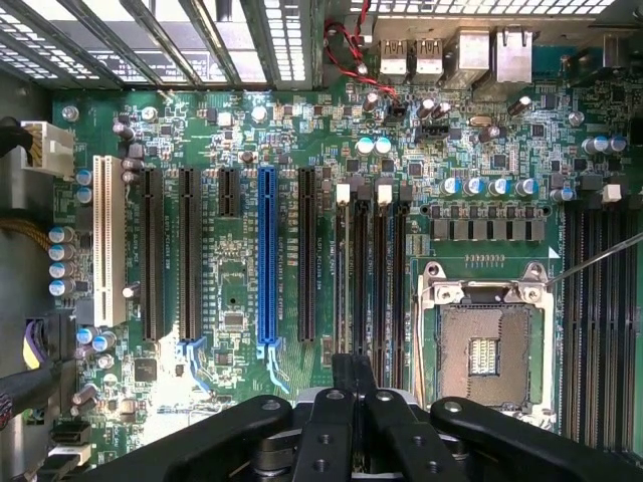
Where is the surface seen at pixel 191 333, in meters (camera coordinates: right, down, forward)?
(-0.067, 0.046, 0.205)

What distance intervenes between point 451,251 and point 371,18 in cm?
12.1

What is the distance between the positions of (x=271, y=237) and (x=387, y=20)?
11.5cm

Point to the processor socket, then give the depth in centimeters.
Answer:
[484,346], 21.2 centimeters

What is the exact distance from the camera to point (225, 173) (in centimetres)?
20.3

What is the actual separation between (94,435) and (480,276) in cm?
22.6

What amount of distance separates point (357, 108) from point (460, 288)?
111mm

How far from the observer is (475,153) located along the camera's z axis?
21.2cm

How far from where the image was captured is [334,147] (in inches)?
8.32

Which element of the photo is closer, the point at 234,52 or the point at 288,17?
the point at 288,17

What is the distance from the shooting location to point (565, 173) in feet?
0.70

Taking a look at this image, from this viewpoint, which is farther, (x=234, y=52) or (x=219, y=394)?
(x=219, y=394)

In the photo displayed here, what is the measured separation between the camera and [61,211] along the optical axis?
21.0 cm

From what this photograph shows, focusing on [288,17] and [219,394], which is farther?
[219,394]

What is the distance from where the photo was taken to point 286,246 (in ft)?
0.69

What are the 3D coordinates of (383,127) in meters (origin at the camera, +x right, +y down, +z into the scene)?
(0.033, -0.063, 0.211)

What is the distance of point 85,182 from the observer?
20.2cm

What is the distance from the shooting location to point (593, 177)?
0.688 ft
